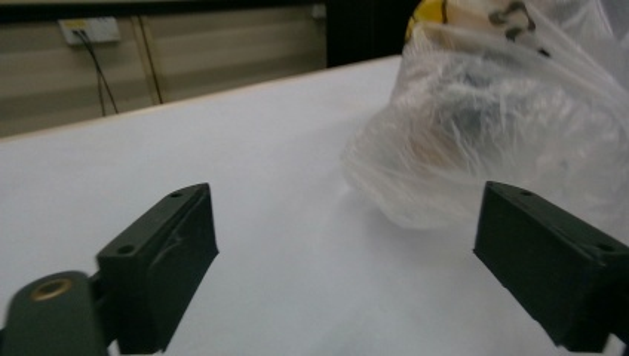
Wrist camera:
Find the difference in distance from the camera, the surface at x=315, y=17 versus the surface at x=276, y=319. Tell me briefly.
Answer:
1.76 metres, approximately.
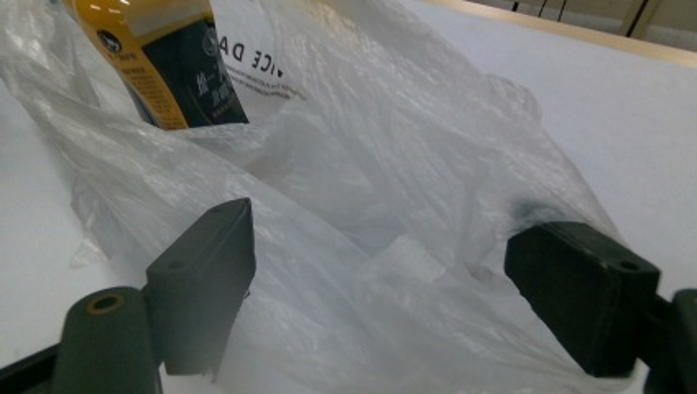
Find the difference in distance from the camera, the surface at x=222, y=117 versus the surface at x=367, y=357. Tell me briefly.
Answer:
0.04 metres, approximately.
